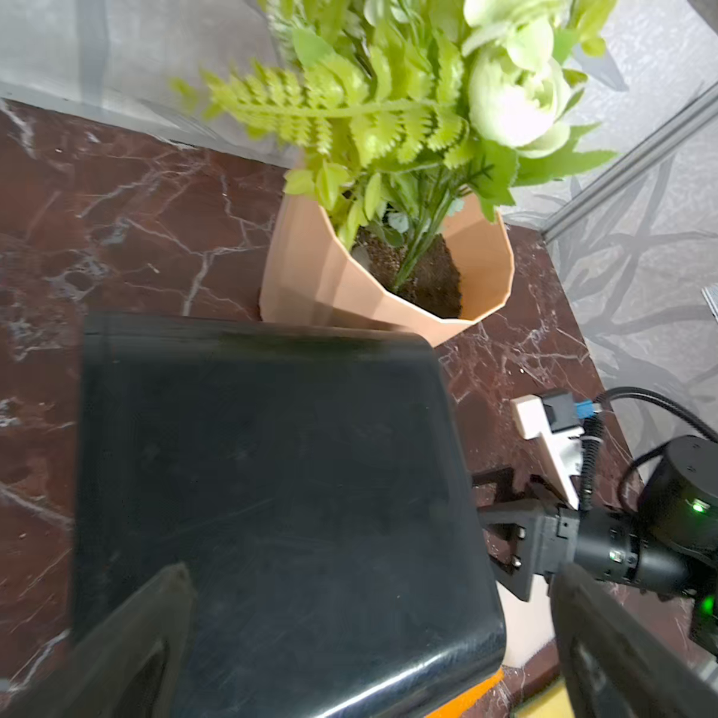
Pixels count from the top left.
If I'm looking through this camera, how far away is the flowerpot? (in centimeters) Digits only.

29.1

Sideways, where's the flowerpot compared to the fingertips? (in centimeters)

3.4 to the left

